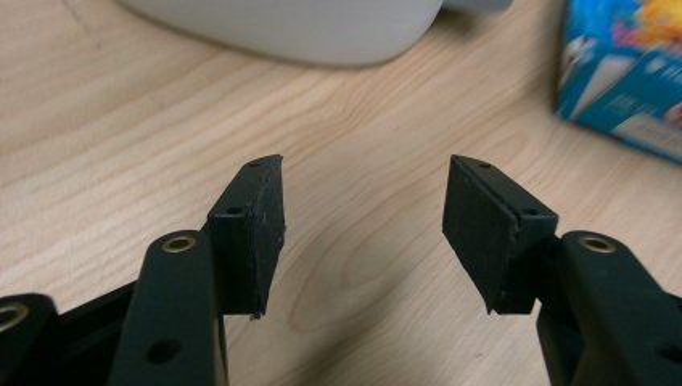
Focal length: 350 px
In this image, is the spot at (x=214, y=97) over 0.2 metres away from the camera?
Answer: no
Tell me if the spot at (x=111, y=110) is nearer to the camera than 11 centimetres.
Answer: no
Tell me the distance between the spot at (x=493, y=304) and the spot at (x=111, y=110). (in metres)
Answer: The estimated distance from the spot at (x=111, y=110) to the spot at (x=493, y=304) is 0.155 metres.
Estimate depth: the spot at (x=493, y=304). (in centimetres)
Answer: In camera coordinates, the spot at (x=493, y=304) has a depth of 8.1 centimetres.
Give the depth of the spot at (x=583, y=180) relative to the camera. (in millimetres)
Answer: The distance between the lens and the spot at (x=583, y=180) is 151 millimetres.
